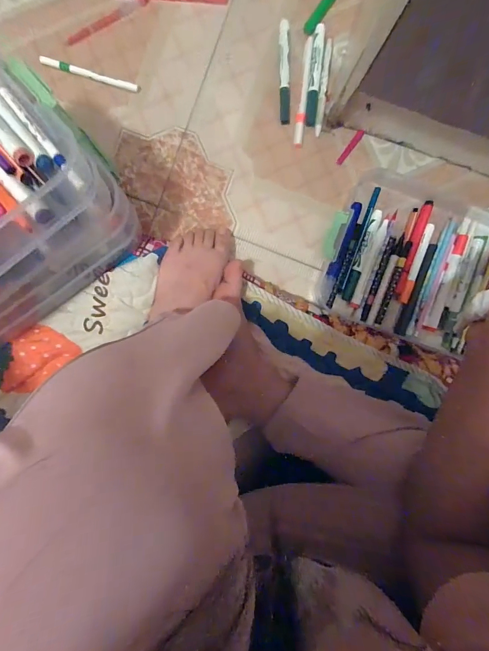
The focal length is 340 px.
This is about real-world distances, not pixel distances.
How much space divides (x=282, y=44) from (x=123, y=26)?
0.23 m

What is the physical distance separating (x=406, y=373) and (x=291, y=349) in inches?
6.41

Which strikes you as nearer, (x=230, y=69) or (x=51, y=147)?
(x=51, y=147)

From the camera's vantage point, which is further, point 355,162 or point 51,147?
point 355,162

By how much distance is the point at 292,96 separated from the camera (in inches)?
19.32

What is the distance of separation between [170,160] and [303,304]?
0.29 metres

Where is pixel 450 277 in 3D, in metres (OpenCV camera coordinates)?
(0.311, -0.073, 0.508)

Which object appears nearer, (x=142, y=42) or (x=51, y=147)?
(x=51, y=147)

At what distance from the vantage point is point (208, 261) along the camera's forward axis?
1.480 ft

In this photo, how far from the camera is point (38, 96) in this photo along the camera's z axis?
0.29m

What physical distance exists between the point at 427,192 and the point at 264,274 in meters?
0.28

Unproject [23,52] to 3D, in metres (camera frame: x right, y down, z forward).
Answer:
(-0.317, -0.393, 0.484)

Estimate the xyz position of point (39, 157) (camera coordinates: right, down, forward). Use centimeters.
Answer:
(-18.3, -15.0, 30.1)

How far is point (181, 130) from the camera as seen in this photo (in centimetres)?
49.5

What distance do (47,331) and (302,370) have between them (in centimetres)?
34.5

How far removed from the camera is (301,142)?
0.50m

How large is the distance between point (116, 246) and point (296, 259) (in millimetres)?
254

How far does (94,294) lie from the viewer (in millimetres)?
448

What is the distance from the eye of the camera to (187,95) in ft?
1.60

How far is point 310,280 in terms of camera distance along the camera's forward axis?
510mm

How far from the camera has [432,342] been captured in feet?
1.72
